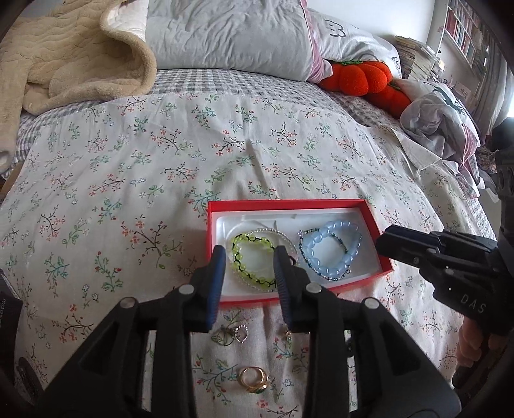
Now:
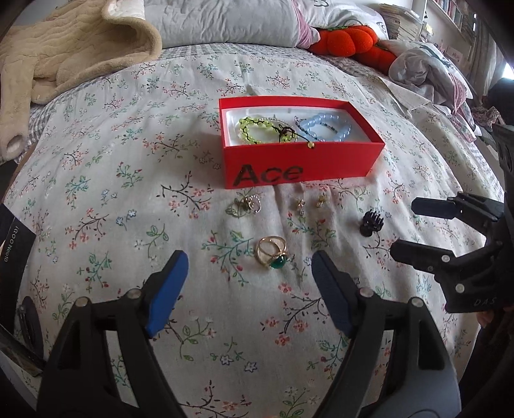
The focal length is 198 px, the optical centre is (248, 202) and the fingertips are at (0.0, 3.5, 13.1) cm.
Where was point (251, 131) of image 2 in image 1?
[245, 253]
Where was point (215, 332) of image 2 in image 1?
out of view
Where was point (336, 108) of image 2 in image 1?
[348, 207]
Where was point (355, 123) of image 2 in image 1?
[366, 230]
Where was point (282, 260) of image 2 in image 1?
[263, 390]
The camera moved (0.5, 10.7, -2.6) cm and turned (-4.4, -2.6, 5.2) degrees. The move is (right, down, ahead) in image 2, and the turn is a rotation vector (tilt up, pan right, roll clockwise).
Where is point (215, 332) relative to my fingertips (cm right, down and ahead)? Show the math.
Match in image 1: out of view, so can't triangulate
Depth by eye ≈ 12.1 cm
Right of the camera ≈ -2.4 cm
Down from the camera ≈ 9.5 cm
From the fingertips = (right, down, depth) - fingertips = (-2.4, 9.5, 12.1) - (0.0, 3.5, 13.1) = (-2.4, 6.0, -1.0) cm
Would closing now pinch that exact spot? no
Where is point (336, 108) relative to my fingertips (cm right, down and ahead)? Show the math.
Match in image 1: (348, 207)
Lens distortion: too large to triangulate
Depth by eye ≈ 22.9 cm
Right of the camera ≈ 12.1 cm
Down from the camera ≈ -12.8 cm
From the fingertips = (right, down, depth) - fingertips = (12.1, -12.8, 22.9) - (0.0, 3.5, 13.1) = (12.1, -16.3, 9.8) cm
Would closing now pinch that exact spot? no
